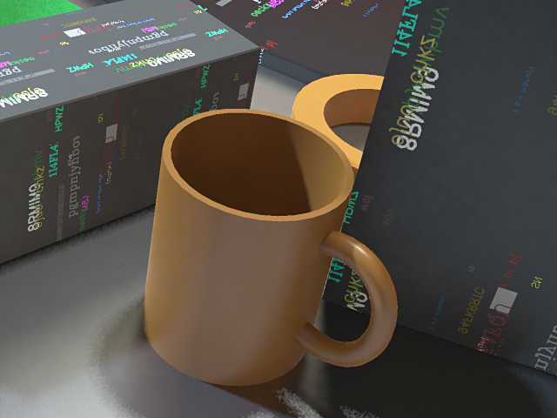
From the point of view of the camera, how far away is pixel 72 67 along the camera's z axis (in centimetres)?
41.6

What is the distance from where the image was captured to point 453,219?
0.39 meters

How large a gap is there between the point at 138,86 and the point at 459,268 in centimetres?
16.3

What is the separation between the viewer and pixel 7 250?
0.42 meters

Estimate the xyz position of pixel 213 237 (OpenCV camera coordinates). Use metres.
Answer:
(-0.024, 0.010, 0.343)

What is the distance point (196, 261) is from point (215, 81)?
5.09 inches

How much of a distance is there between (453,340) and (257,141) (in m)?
0.13

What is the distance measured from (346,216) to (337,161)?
1.46 inches

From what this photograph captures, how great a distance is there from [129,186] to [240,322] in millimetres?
118

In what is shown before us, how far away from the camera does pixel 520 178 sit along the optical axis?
37.5 cm

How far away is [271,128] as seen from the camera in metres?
0.40

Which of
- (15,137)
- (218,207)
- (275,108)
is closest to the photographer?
(218,207)

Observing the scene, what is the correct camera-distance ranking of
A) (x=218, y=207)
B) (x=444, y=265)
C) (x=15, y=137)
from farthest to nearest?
(x=444, y=265)
(x=15, y=137)
(x=218, y=207)

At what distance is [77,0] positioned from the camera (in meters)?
0.64

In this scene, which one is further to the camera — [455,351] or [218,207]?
[455,351]

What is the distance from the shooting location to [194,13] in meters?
0.48

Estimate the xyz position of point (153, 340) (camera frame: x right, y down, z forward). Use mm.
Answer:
(-52, 55, 393)

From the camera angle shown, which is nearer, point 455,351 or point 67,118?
point 67,118

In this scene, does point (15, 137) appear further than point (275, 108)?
No

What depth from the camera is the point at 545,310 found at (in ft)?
1.34

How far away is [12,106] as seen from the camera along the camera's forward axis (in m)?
0.38

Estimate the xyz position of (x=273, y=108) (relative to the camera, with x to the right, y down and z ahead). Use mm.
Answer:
(-3, -61, 569)

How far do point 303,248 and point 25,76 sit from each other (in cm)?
14.8
